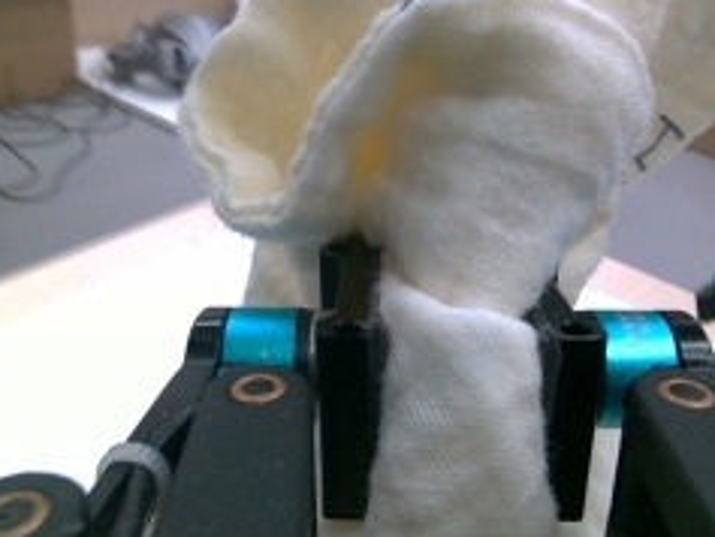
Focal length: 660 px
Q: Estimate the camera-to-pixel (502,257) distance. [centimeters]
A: 8.5
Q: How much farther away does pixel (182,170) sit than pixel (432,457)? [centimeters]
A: 195.1
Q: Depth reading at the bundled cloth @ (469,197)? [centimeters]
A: 8.5
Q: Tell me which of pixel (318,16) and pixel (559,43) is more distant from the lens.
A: pixel (318,16)
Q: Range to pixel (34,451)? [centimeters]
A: 33.0
